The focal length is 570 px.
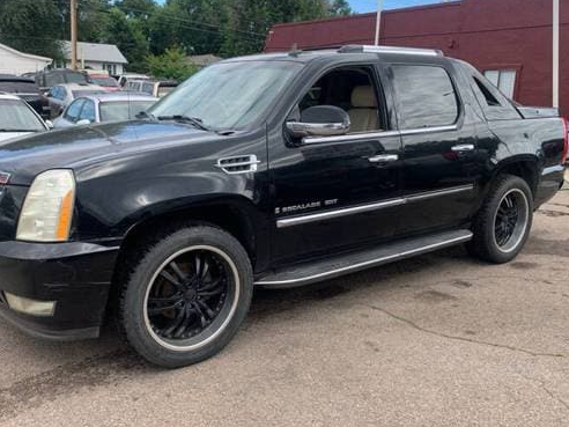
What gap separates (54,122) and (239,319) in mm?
8781

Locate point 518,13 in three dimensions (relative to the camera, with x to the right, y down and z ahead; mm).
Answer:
(6422, -5490, 15696)

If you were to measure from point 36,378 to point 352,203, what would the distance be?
2356mm

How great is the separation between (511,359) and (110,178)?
2711 millimetres

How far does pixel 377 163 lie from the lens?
4229 mm

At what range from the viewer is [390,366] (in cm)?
353

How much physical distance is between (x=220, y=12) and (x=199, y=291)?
80.0m

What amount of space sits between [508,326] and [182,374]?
2.36 meters

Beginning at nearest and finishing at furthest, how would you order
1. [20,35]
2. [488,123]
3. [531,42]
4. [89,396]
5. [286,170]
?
[89,396] < [286,170] < [488,123] < [531,42] < [20,35]

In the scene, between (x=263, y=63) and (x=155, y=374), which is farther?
(x=263, y=63)

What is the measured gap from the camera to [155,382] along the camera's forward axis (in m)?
3.30

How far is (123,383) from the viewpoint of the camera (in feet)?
10.8

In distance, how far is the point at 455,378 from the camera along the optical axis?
340 cm

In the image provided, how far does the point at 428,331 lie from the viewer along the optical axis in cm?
405

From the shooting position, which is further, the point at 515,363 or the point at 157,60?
the point at 157,60

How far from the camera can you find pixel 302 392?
126 inches

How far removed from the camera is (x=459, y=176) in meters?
4.86

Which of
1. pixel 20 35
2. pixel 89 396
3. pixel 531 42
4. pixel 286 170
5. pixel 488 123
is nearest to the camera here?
pixel 89 396

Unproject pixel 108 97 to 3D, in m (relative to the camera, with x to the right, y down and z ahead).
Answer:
(-3.01, -1.98, 9.62)

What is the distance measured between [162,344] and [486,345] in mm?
2131

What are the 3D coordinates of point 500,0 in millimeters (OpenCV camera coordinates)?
(6074, -5997, 16103)

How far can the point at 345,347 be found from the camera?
148 inches

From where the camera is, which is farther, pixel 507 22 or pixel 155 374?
pixel 507 22
